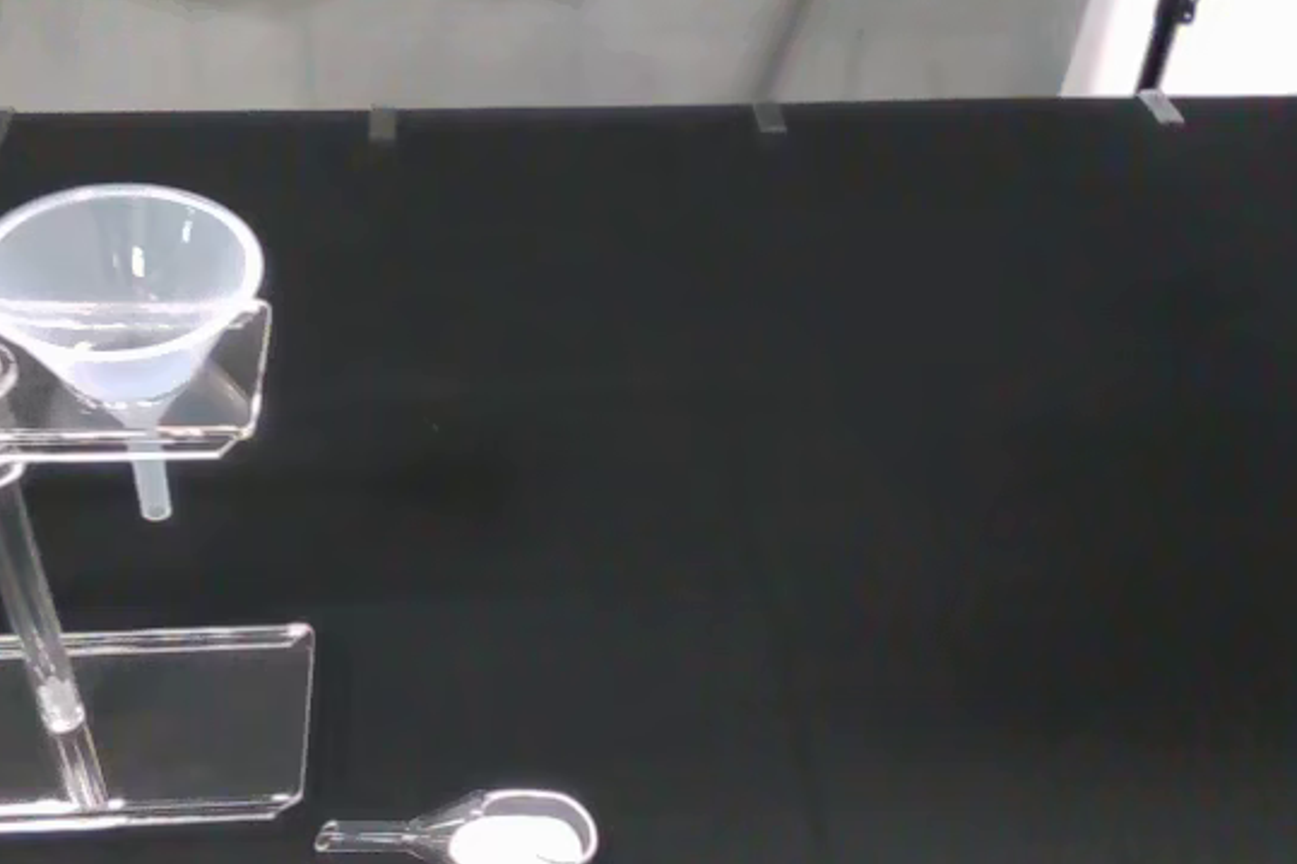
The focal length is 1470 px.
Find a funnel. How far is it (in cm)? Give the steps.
Pixel: (116, 285)
Edge pixels: (31, 202), (207, 351)
Size in pixels = √((207 − 31)² + (351 − 202)²) = 231 px
Actual size ≈ 7.6 cm
Depth = focal length × actual size / size in pixels = 1470 × 7.6 / 231 = 48.4 cm
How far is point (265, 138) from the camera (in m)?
0.989
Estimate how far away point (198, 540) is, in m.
0.695
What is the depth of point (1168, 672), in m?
0.643
